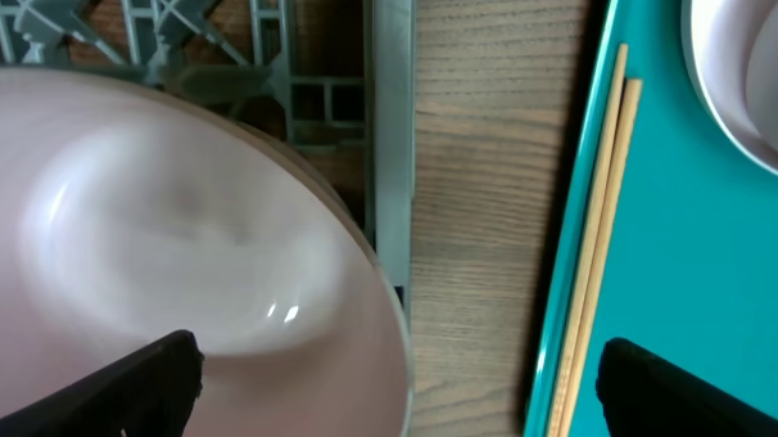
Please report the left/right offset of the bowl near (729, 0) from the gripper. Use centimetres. right 14.5
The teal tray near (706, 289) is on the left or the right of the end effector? right
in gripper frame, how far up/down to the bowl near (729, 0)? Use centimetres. up 7.4
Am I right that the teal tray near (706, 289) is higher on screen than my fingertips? yes
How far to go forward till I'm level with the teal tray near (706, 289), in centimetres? 12.1
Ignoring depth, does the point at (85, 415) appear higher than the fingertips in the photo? no
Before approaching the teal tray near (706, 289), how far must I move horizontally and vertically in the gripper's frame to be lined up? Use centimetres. right 17.5 / down 7.4
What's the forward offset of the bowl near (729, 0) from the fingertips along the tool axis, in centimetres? 13.3
